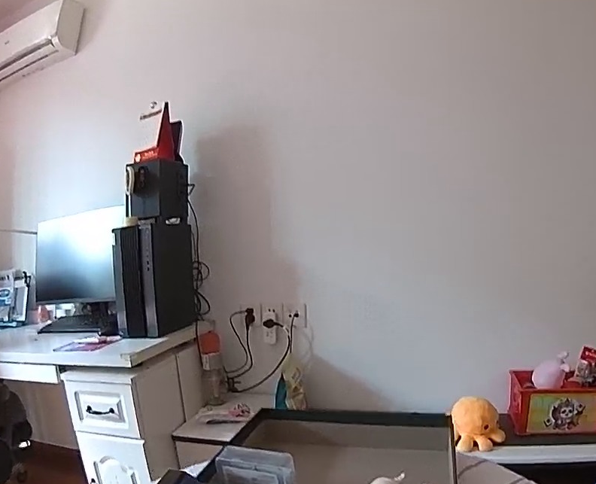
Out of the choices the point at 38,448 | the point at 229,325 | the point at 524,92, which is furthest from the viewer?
the point at 38,448

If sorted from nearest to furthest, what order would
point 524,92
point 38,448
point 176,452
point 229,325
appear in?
point 176,452 < point 524,92 < point 229,325 < point 38,448

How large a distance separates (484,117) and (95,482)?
179.6cm

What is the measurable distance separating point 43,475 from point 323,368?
154.2cm

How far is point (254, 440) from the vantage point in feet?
1.95

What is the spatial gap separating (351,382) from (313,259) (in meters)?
0.46

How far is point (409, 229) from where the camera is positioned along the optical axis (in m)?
1.55

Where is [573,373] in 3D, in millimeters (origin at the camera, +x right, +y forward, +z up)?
(898, 1280, -407)

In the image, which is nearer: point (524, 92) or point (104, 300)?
point (524, 92)

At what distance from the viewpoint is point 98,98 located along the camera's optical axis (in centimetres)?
194.6

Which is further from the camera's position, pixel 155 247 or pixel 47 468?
pixel 47 468

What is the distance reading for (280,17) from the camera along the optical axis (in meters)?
1.72

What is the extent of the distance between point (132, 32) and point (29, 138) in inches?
28.95

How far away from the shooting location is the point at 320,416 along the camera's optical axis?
62.4 cm

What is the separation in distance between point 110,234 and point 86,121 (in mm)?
655

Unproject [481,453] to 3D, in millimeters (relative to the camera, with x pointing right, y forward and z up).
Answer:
(511, 1138, -591)

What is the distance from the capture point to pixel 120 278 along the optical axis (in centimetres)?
144.5

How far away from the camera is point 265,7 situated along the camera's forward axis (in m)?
1.74

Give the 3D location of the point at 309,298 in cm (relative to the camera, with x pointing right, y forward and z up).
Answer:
(4.1, 163.5, -19.9)

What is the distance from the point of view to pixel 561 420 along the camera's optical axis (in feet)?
3.90

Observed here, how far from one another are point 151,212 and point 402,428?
3.854 feet

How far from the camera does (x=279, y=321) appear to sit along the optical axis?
1.66 meters

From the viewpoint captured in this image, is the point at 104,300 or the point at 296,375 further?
the point at 104,300
